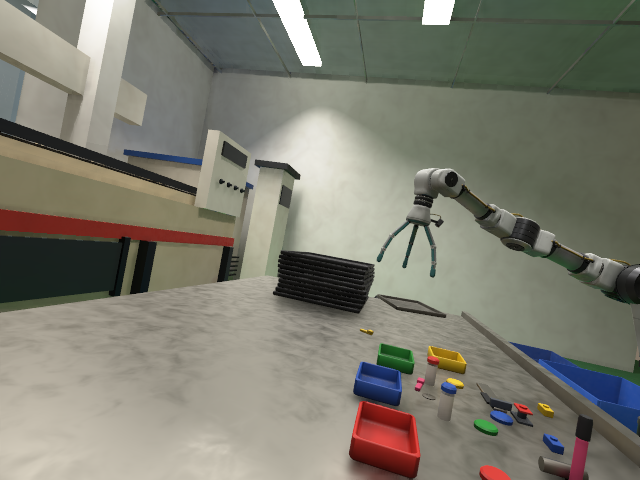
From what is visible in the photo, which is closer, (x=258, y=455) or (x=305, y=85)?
(x=258, y=455)

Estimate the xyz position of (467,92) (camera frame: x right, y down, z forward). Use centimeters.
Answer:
(271.5, -271.5, 604.2)

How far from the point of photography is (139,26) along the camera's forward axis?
17.088 ft

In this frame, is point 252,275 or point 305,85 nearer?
point 252,275

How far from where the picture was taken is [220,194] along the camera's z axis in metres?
3.976

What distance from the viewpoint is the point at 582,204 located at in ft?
18.194

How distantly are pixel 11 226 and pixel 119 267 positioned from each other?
0.851 meters

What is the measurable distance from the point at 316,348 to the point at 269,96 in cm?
687.7

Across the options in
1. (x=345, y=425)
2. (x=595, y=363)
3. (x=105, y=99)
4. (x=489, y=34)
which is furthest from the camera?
(x=595, y=363)

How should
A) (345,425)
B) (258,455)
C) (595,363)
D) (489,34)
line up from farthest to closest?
(595,363), (489,34), (345,425), (258,455)

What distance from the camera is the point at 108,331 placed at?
0.813m

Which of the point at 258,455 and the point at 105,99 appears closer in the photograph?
the point at 258,455

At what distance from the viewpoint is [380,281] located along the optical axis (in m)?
6.199

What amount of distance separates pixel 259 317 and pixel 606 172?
22.138ft

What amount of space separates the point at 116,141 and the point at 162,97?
4.347ft

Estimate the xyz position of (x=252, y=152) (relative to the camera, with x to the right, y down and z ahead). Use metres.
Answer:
(-1.421, -1.842, 6.910)

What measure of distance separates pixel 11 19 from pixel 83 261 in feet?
7.016

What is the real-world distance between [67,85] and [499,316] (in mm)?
6766

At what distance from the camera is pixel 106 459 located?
0.401 metres

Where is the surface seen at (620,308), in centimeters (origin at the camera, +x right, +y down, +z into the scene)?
(489.8, 111.6, 534.9)

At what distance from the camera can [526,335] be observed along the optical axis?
562.2 centimetres

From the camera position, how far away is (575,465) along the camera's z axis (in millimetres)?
514

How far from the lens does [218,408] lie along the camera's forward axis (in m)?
0.558
